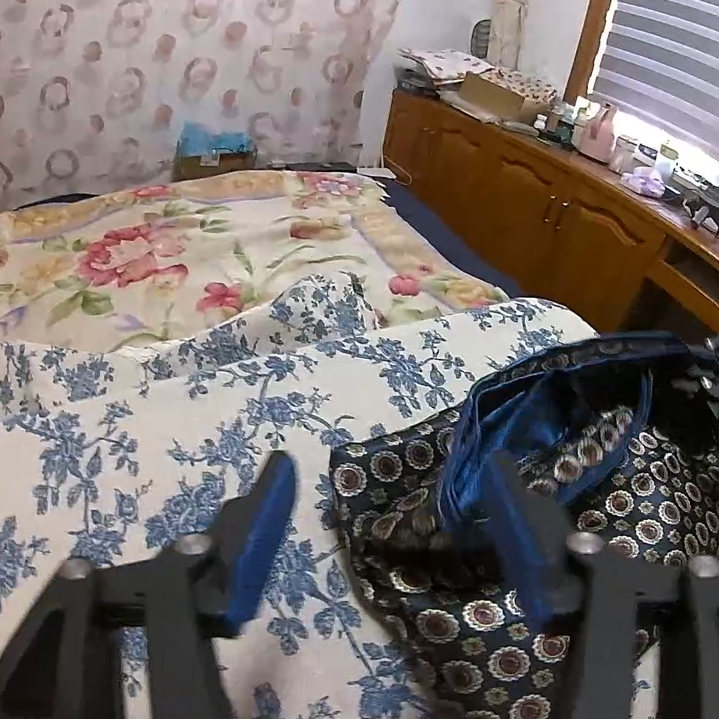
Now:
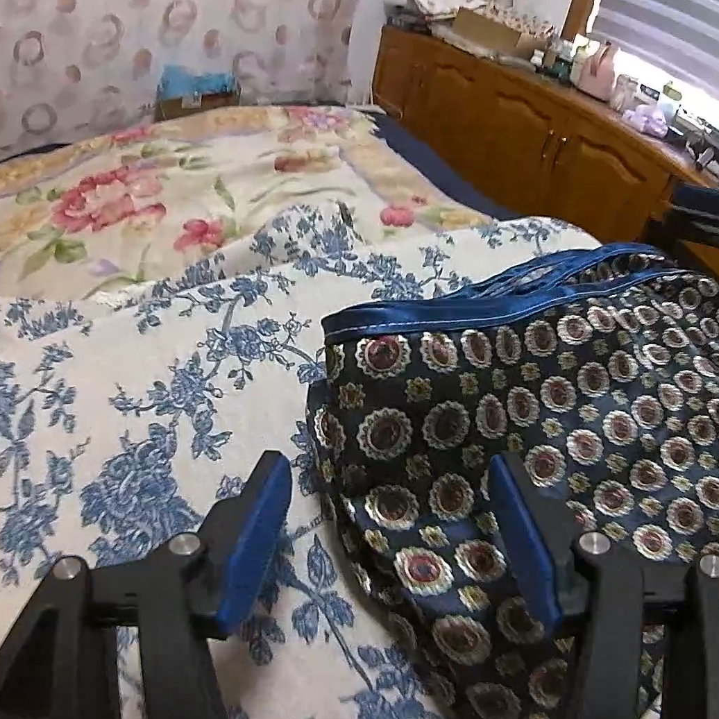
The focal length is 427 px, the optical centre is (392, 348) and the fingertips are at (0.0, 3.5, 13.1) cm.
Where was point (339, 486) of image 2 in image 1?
[352, 521]
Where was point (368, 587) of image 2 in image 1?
[371, 596]
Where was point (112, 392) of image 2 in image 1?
[169, 445]
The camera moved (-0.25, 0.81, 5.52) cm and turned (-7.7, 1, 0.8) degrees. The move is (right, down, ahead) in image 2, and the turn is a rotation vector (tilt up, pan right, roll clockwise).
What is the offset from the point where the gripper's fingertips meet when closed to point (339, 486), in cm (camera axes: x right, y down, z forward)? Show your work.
In image 1: (352, 521)
Lens distortion: too large to triangulate
Depth: about 13.6 cm
Right of the camera: about -1.7 cm
Down from the camera: about 4.6 cm
From the fingertips = (right, down, depth) - fingertips = (-1.7, 4.6, 13.6) - (0.0, 3.5, 13.1) = (-1.7, 1.1, 0.5) cm
Would closing now pinch that exact spot? maybe
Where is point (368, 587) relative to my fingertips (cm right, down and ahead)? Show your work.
In image 1: (371, 596)
Lens distortion: too large to triangulate
Depth: about 12.8 cm
Right of the camera: about -0.8 cm
Down from the camera: about 8.1 cm
From the fingertips = (right, down, depth) - fingertips = (-0.8, 8.1, 12.8) - (0.0, 3.5, 13.1) = (-0.8, 4.6, -0.3) cm
Would closing now pinch that exact spot? no
